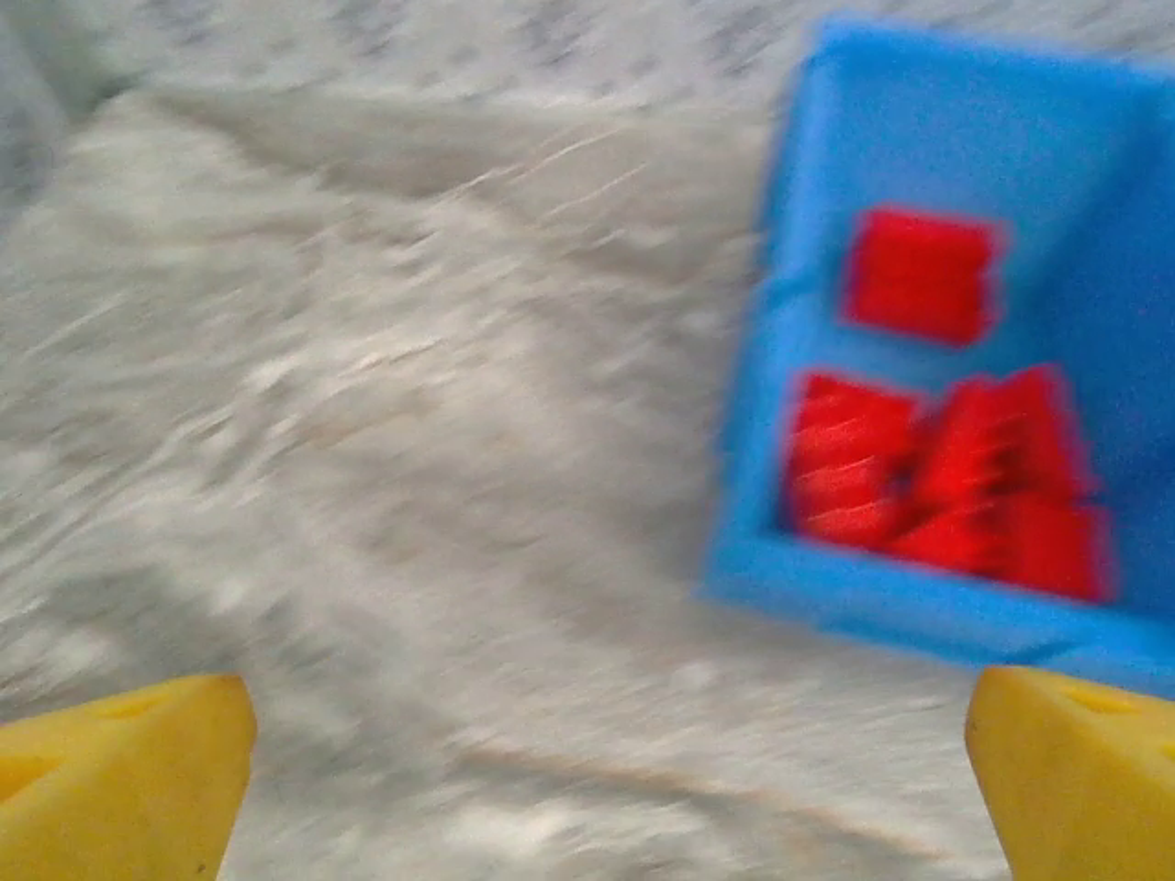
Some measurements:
the red lego near (x=920, y=265) measured width: 64 millimetres
depth of the red lego near (x=920, y=265): 340 millimetres
